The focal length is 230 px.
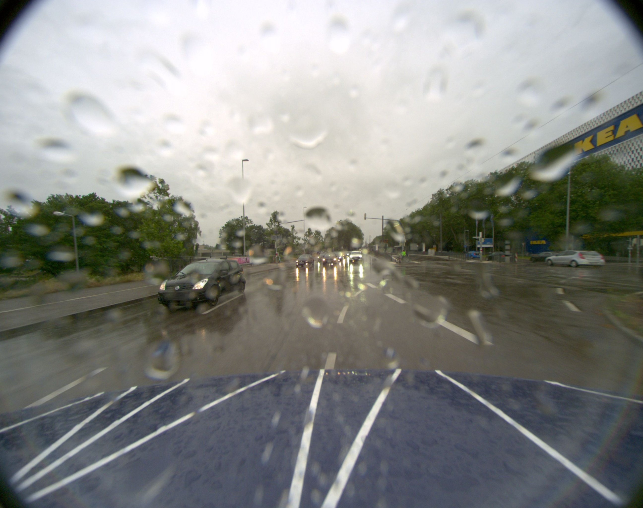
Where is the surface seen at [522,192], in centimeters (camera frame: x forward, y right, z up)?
(4945, 4377, 1398)

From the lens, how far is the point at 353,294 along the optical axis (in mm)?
8977

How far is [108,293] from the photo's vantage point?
9.60 metres

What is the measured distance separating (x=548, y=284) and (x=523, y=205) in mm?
53064

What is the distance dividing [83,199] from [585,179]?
9272 centimetres

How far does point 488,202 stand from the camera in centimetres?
5232

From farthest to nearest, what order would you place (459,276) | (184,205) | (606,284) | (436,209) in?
(436,209), (184,205), (459,276), (606,284)

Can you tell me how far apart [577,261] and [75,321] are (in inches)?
1227

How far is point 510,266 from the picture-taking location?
24.5 metres

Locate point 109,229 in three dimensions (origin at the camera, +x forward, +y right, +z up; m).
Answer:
(34.88, -32.90, 4.10)

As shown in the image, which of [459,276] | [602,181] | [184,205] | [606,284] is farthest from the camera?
[184,205]

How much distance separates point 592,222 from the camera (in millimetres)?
33604

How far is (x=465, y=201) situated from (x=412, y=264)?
44195 mm

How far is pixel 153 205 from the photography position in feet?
49.9

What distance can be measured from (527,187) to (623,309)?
184 ft

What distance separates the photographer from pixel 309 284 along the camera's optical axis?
12169mm

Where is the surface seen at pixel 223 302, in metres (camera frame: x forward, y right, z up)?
(7.85, -3.45, -1.60)

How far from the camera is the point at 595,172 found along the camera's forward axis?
3368 cm

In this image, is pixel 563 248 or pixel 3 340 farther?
pixel 563 248

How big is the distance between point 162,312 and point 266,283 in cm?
657

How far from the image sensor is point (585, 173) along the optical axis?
34.4 m

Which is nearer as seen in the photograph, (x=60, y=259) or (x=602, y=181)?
(x=60, y=259)

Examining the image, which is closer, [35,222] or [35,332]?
[35,332]
